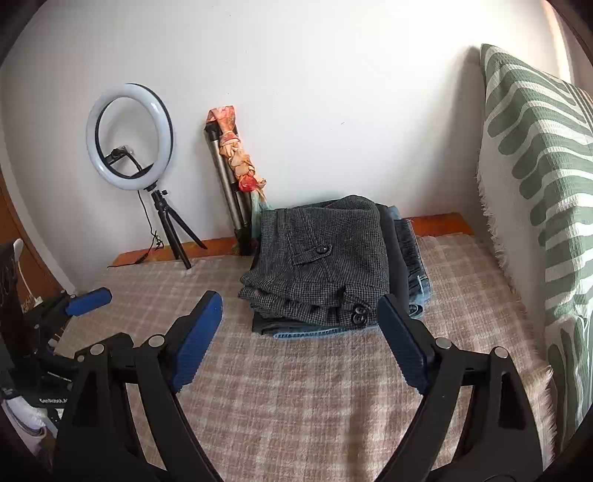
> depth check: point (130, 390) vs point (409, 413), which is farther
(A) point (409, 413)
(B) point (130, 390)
B
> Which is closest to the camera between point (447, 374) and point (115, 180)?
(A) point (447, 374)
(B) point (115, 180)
A
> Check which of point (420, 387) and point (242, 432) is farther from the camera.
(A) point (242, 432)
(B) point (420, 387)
A
